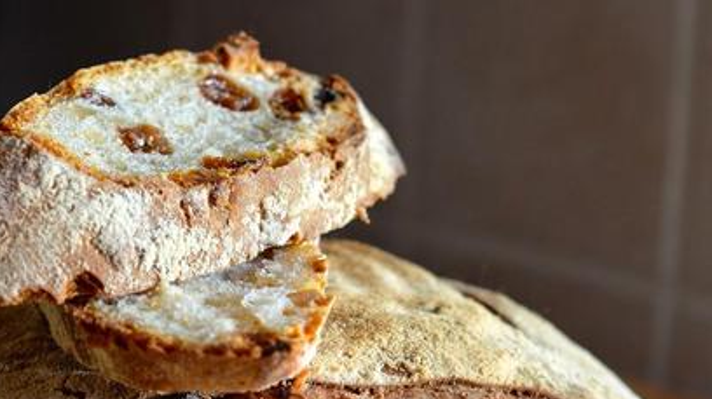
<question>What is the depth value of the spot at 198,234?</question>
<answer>0.731 m.</answer>
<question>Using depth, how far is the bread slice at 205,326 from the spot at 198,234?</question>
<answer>0.031 m.</answer>
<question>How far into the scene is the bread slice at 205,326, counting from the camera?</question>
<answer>0.714 m.</answer>
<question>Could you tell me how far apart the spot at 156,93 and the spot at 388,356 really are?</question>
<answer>0.103 m.</answer>
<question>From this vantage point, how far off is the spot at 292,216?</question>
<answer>0.756 m.</answer>
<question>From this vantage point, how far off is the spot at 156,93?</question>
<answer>0.779 m.</answer>
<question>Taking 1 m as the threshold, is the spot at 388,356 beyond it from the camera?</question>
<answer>No.</answer>
